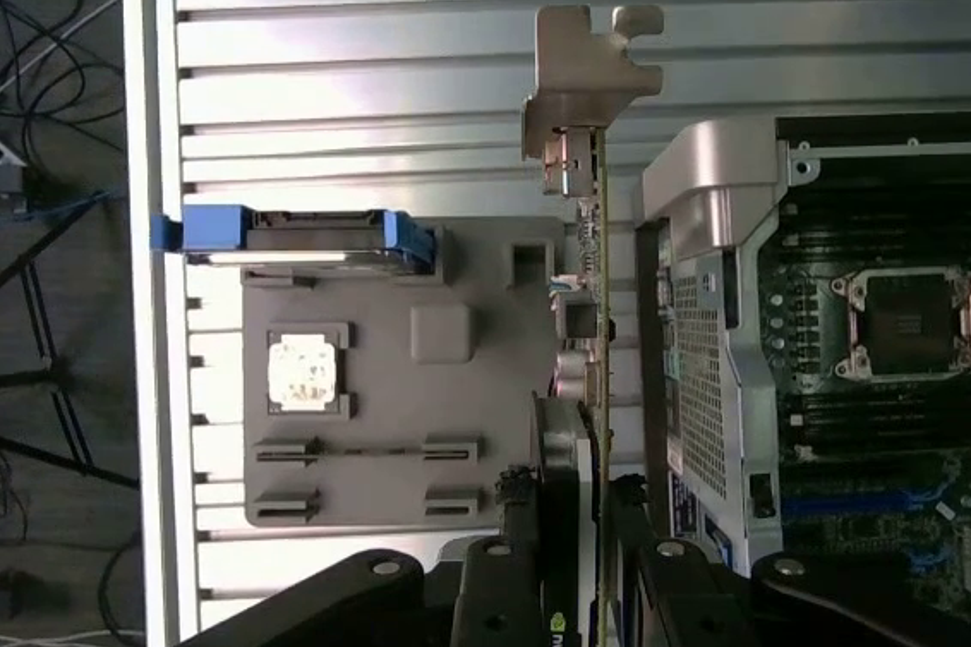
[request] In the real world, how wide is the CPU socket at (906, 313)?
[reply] Best guess: 8.0 centimeters.
